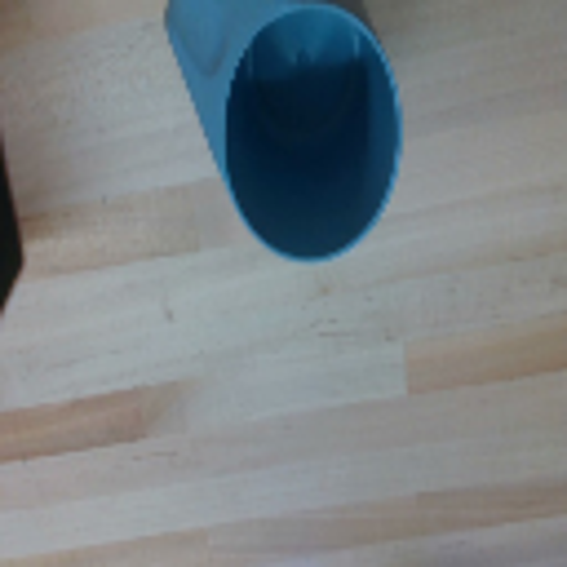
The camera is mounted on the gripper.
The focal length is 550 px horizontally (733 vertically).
Of point (361, 108) and point (210, 338), the shallower in depth is point (361, 108).
The camera depth at point (11, 214) is 344 millimeters.
The distance of point (321, 352) from point (445, 276) is about 95 millimeters.
Looking at point (321, 352) and point (290, 135), the camera sits closer to point (290, 135).
The camera depth at point (55, 312) is 380 millimeters.
